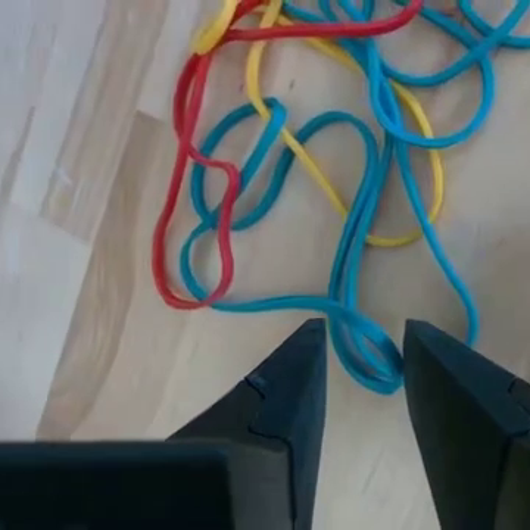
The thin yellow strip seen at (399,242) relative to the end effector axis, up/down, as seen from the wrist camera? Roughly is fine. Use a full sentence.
The up/down offset of the thin yellow strip seen at (399,242) from the tool axis, in the gripper's frame, is 18 mm up.
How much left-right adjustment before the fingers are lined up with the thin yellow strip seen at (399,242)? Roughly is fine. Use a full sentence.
To be in line with the thin yellow strip seen at (399,242), the fingertips should slide 7 mm right.
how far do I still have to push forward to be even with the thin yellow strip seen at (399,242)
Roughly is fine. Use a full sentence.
Along the tool axis, the thin yellow strip seen at (399,242) sits beyond the tool tip by 18 mm.
